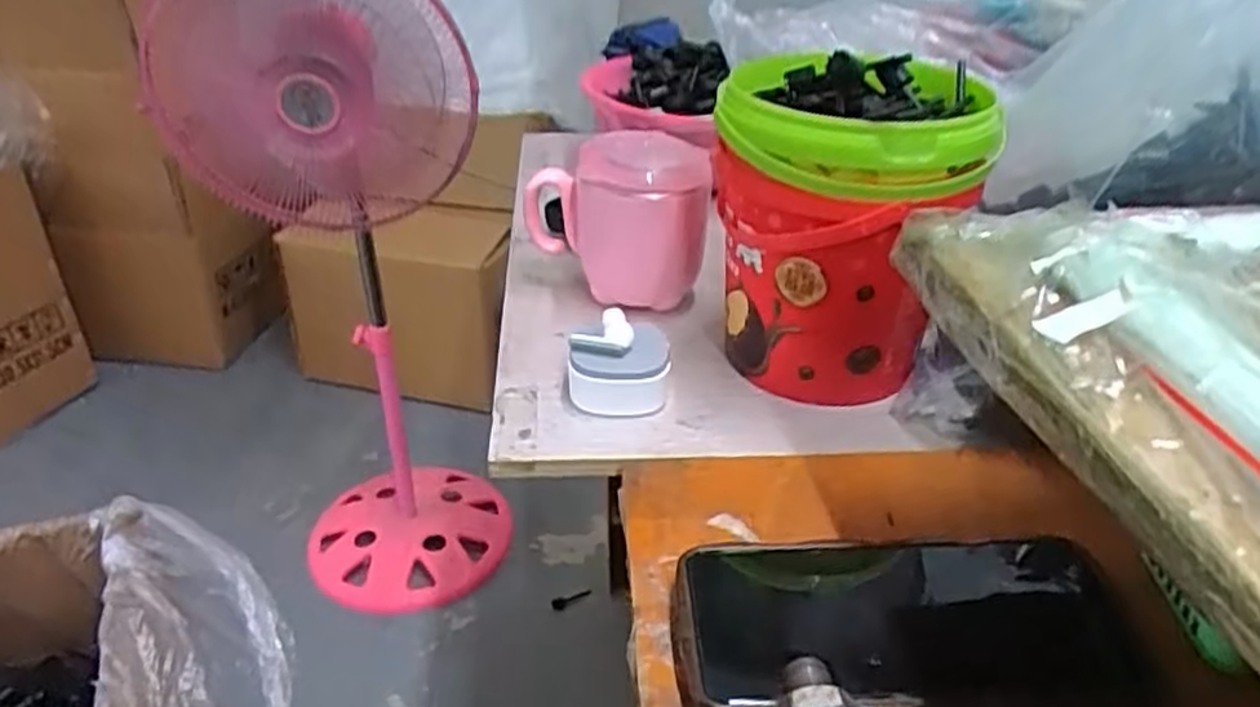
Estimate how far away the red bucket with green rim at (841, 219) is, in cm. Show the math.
Edges: (857, 55), (857, 405)
Physical size ≈ 18.4 cm
Size in pixels = 405 - 55 = 350 px
Focal length ≈ 890 px
Depth = focal length · physical size / size in pixels = 890 · 18.4 / 350 = 46.8 cm
